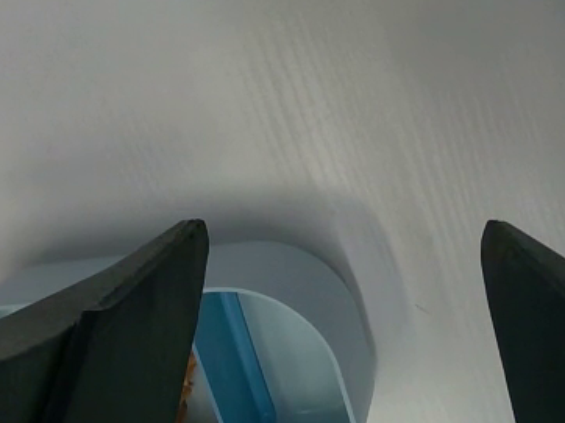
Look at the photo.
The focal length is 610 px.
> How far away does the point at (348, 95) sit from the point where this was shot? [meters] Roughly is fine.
0.22
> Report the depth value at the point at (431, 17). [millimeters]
196
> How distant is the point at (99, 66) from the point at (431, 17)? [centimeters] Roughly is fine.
13
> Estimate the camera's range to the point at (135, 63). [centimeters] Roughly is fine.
24
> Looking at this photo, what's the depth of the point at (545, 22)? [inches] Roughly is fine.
7
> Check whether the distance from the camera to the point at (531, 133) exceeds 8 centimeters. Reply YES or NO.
YES
